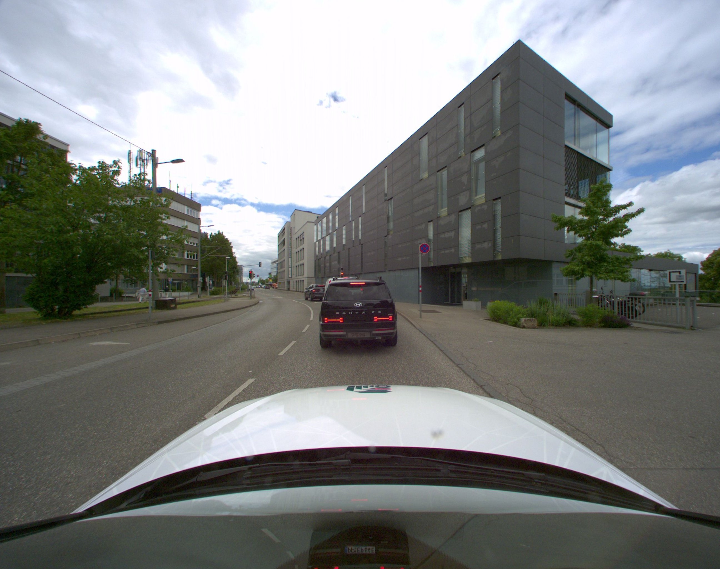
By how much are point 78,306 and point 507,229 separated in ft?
64.5

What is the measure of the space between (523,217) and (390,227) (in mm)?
12942

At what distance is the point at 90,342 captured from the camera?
764 cm

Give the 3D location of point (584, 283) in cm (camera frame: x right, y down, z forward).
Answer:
(1365, 3, 1674)

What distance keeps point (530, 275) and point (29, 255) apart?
22.0 meters

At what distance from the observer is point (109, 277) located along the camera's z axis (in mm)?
12051

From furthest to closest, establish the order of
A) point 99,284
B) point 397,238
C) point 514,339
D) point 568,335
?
point 397,238
point 99,284
point 568,335
point 514,339

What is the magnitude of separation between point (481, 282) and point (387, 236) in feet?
32.2

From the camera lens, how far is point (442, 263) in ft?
58.7

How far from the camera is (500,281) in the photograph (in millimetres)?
17482

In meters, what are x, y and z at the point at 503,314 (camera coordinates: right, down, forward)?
(5.36, 1.22, 10.41)

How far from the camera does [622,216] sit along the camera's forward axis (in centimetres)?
971

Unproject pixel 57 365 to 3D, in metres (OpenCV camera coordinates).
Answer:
(-6.42, 1.70, 5.63)

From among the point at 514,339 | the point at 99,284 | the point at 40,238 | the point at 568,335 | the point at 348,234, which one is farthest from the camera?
the point at 348,234

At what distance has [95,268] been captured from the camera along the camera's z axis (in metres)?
11.4

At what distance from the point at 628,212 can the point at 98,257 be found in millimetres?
20732

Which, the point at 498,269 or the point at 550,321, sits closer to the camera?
the point at 550,321

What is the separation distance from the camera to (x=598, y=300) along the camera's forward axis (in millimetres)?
11816

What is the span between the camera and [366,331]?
5.94 metres

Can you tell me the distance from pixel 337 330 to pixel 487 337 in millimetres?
4107

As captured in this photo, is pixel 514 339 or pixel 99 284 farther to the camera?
pixel 99 284

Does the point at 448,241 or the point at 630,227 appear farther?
the point at 448,241

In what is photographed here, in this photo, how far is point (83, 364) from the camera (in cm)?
575
